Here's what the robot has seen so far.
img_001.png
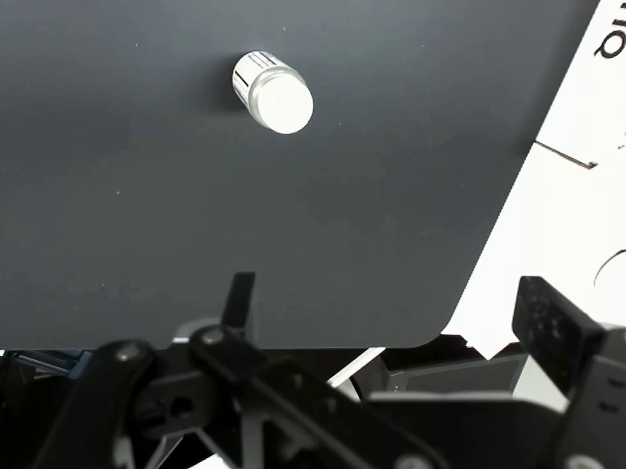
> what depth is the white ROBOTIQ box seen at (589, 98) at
21.0 inches.
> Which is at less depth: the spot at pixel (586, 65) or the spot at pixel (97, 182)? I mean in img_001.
The spot at pixel (97, 182).
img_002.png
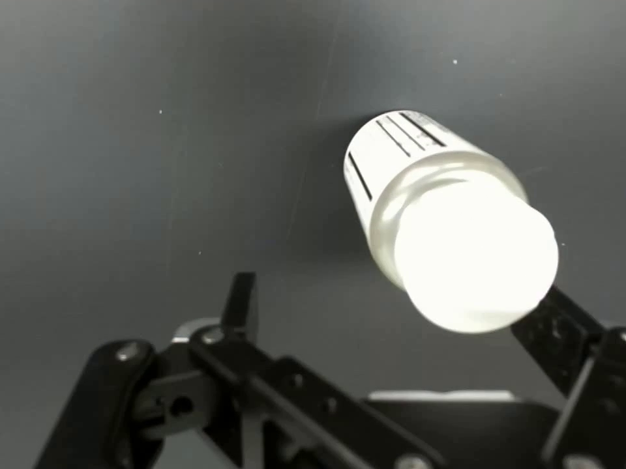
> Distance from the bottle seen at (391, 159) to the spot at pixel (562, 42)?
4.4 inches.
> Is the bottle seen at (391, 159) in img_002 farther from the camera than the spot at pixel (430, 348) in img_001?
No.
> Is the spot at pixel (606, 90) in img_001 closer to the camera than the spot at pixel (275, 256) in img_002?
No.
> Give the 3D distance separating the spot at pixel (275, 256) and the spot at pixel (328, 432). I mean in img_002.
6.6 inches.
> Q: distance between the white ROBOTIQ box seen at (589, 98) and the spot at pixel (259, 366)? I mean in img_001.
22.3 inches.
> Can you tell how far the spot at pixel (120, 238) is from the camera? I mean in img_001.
19.1 inches.
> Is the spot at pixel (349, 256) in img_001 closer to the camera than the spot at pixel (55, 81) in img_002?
No.
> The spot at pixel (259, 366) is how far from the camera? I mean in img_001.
3.8 inches.
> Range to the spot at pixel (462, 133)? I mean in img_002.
8.8 inches.
